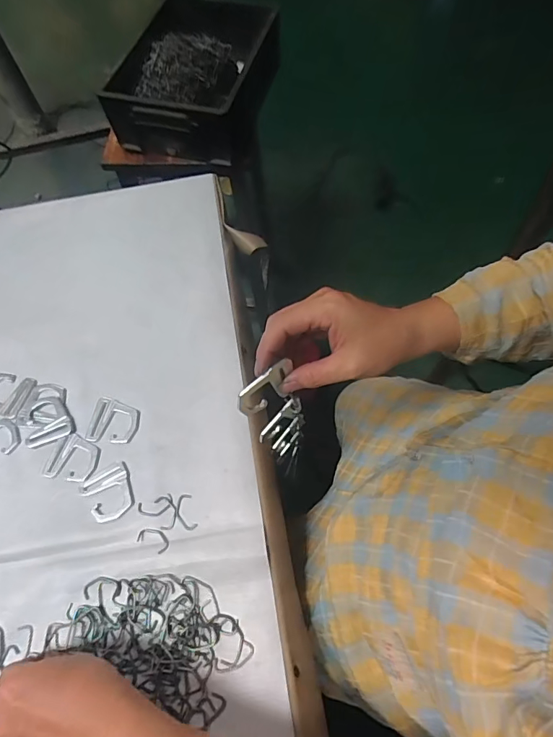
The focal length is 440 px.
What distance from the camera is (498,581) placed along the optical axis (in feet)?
0.752

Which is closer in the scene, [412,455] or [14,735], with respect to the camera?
[14,735]

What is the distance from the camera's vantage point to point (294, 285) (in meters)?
1.561

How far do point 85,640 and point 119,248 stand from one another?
1.388 ft

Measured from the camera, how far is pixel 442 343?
34.0 cm

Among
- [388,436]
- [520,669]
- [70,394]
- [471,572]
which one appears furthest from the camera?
[388,436]

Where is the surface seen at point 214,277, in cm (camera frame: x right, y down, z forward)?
(-7.6, -11.2, 54.0)

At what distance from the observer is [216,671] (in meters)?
0.371

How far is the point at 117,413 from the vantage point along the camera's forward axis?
471mm

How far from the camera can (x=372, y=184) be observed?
1558 millimetres

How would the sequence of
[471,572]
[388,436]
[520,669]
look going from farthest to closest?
[388,436], [471,572], [520,669]

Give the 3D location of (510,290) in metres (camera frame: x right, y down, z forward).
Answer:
(0.180, -0.060, 0.340)

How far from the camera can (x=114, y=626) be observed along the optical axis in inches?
15.33

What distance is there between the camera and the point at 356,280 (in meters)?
1.507

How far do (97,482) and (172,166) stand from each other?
658mm

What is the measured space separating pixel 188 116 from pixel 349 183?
91.4 centimetres

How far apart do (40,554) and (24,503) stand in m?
0.055

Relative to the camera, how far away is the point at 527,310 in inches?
13.34

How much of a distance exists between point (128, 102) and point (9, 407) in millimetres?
559

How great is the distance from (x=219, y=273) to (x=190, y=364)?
12.2cm

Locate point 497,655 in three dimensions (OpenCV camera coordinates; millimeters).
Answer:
(103, 134, 207)

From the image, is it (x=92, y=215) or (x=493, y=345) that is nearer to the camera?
(x=493, y=345)

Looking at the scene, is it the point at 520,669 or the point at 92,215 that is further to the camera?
the point at 92,215
